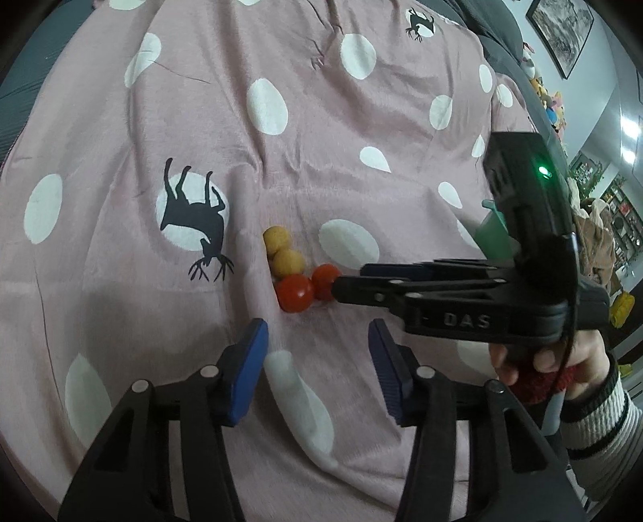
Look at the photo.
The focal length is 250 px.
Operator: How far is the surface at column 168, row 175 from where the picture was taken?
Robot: about 165 mm
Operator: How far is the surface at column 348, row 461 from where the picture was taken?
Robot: about 99 mm
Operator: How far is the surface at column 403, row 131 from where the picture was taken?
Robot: about 359 mm
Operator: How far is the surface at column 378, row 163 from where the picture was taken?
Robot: about 367 mm
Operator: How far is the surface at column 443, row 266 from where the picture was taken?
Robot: about 171 mm
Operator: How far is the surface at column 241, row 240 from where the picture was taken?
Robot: about 167 mm
